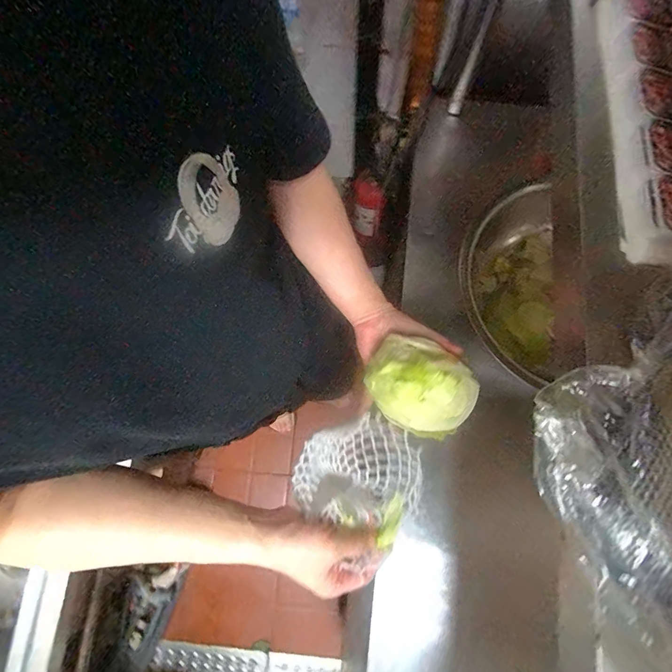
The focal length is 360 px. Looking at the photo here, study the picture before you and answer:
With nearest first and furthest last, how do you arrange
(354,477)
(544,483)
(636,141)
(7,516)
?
1. (544,483)
2. (636,141)
3. (7,516)
4. (354,477)

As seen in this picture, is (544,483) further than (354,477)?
No

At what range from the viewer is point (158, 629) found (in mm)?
1285

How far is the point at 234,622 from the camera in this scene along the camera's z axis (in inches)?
52.67

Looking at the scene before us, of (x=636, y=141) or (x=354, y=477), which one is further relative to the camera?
(x=354, y=477)

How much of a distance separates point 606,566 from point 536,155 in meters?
0.68

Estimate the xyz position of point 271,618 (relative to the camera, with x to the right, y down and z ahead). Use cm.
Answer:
(-24.7, 107.8, 137.3)

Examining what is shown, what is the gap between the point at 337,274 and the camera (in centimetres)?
49.8

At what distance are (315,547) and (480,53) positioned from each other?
806mm

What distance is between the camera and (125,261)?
0.43 meters

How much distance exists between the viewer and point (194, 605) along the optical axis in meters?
1.34

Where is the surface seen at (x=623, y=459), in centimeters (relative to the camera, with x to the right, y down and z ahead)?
(16.1, 6.9, 20.1)

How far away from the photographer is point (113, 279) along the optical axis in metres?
0.43

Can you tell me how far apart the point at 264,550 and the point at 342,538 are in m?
0.09

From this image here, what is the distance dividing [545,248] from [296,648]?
1.54 metres

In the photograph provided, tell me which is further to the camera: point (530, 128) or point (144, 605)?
point (144, 605)

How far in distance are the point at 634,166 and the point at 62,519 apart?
0.56 meters

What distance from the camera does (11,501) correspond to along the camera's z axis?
1.047ft

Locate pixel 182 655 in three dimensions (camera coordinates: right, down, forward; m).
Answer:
(-0.547, 1.138, 1.280)

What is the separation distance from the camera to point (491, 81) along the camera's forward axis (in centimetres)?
64.3

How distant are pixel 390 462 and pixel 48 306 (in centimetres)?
44.0

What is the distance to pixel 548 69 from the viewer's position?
20.29 inches

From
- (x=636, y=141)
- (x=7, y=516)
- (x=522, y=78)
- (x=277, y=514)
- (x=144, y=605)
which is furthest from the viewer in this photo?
(x=144, y=605)
